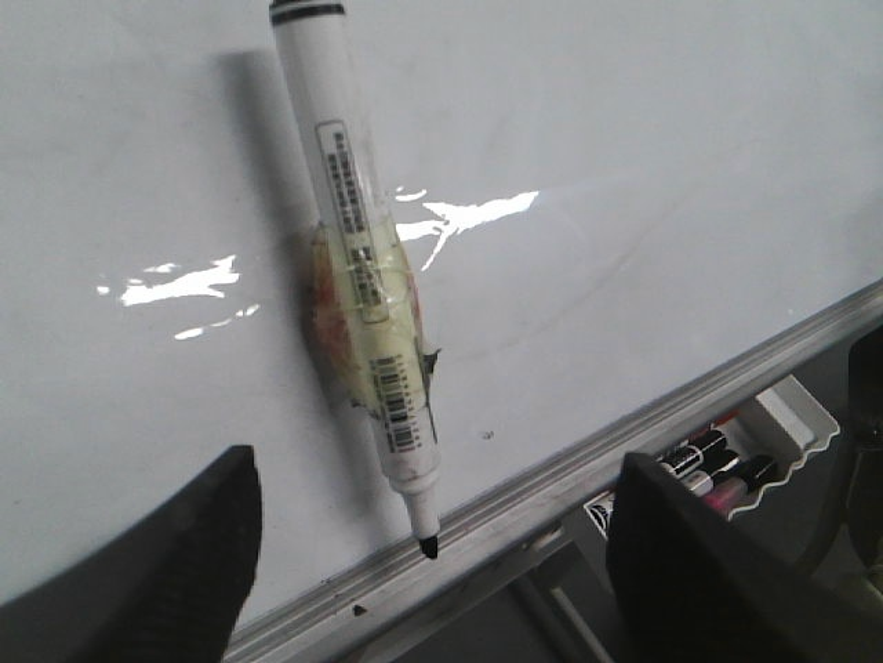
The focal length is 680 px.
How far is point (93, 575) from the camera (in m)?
0.075
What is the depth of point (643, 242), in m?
0.241
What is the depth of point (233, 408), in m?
0.150
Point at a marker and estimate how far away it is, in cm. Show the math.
Position in the image: (369, 328)
Edges: (317, 289), (408, 266)
Span in pixels = √((408 − 317)² + (289 − 266)²) = 94 px
Real span ≈ 2.2 cm
Depth = focal length × real span / span in pixels = 680 × 2.2 / 94 = 15.9 cm
